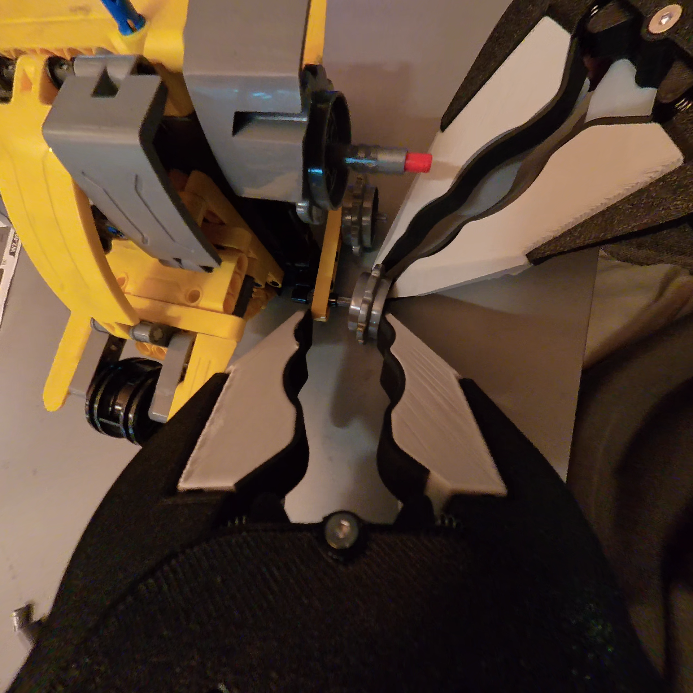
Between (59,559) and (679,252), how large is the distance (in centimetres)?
136.8

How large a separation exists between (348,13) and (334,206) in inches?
9.63

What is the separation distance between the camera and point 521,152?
0.11m

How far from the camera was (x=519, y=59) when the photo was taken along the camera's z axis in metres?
0.10

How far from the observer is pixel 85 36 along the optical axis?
2.39 inches

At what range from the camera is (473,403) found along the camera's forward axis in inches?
3.33

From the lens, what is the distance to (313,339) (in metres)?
0.17

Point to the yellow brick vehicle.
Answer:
(157,262)

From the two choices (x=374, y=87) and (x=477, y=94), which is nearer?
(x=477, y=94)

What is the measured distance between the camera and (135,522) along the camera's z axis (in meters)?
0.06

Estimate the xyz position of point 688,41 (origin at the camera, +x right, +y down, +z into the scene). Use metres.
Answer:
(0.086, -0.077, 0.073)

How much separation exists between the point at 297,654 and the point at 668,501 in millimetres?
213

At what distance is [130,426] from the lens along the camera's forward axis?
0.312 feet

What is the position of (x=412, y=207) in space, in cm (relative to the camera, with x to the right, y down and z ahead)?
(2.9, -6.1, 12.7)

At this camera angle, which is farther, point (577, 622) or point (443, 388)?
point (443, 388)

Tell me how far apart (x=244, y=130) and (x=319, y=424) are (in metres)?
0.13

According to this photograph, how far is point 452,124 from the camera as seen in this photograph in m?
0.11

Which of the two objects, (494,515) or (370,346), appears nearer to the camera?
(494,515)
